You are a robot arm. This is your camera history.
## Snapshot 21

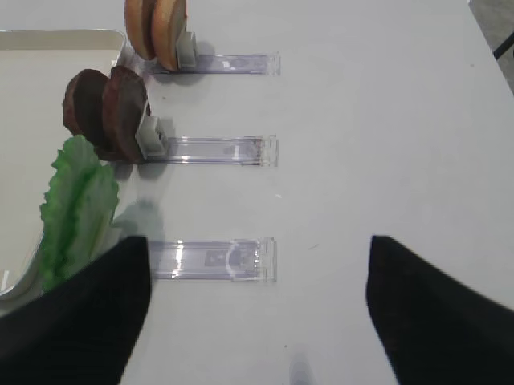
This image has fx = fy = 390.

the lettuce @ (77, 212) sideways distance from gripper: left by 121 millimeters
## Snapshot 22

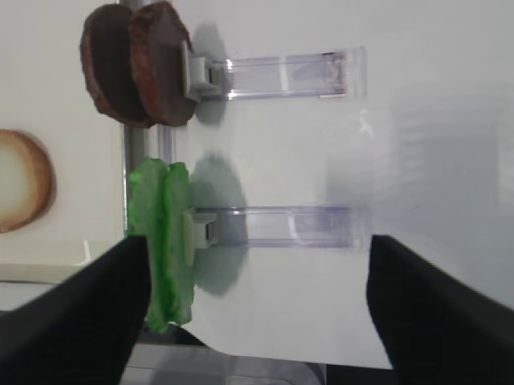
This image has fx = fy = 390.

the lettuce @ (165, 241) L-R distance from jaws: left by 58 millimeters
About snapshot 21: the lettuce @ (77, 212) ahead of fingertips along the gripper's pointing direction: 134 millimeters
